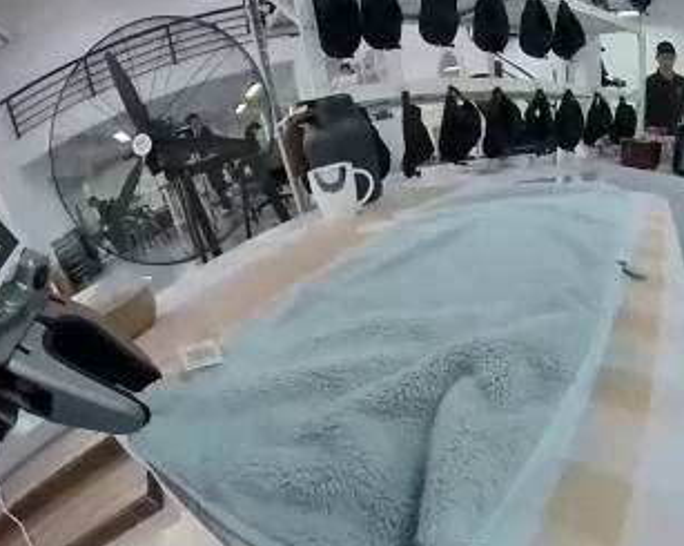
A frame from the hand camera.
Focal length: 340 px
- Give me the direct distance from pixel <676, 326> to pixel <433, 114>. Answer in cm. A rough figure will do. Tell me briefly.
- A straight line from pixel <676, 326> to pixel <433, 114> would be 128 cm long.
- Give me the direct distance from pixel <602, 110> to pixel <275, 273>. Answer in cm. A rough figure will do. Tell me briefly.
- A straight line from pixel <602, 110> to pixel <275, 273> would be 190 cm long.
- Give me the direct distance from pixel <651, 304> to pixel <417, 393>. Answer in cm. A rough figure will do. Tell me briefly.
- A straight line from pixel <651, 304> to pixel <417, 393> would be 20 cm long.
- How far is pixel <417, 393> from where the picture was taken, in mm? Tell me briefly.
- In camera coordinates, pixel <417, 393> has a depth of 146 mm.
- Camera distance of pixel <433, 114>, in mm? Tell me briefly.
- In camera coordinates, pixel <433, 114> has a depth of 1270 mm.
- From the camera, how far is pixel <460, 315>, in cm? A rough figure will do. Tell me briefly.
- The distance from the camera to pixel <460, 315> is 20 cm.
